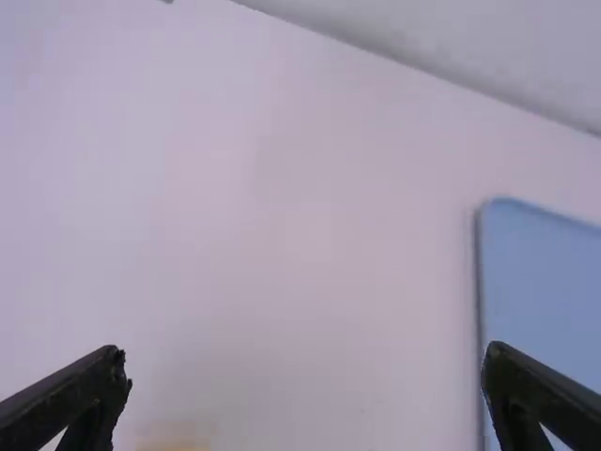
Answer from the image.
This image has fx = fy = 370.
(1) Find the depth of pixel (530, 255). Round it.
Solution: 0.35m
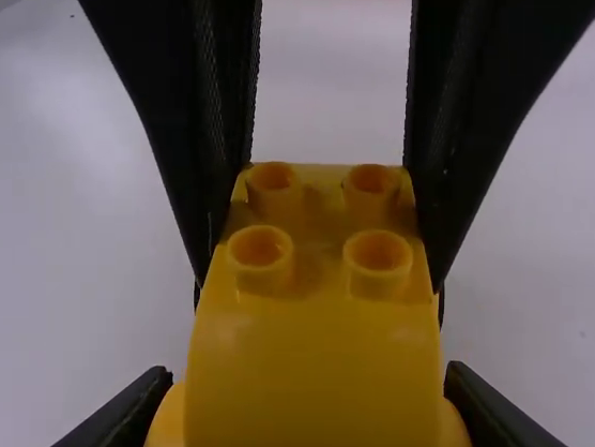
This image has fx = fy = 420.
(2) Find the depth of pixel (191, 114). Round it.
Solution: 0.05m
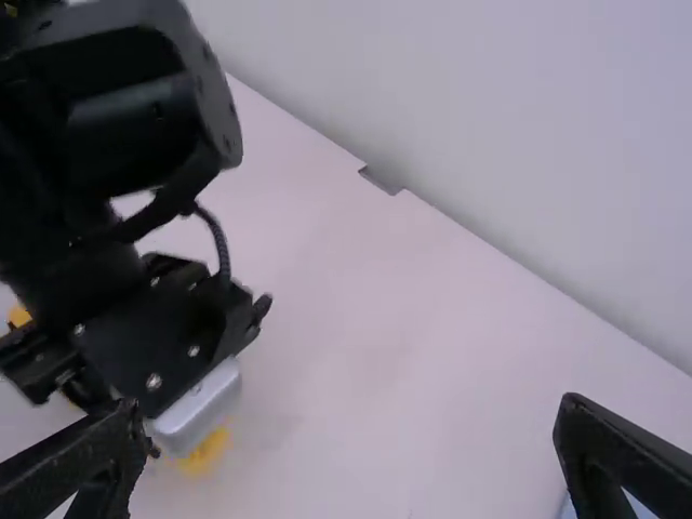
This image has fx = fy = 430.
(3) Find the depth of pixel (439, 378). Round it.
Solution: 0.40m
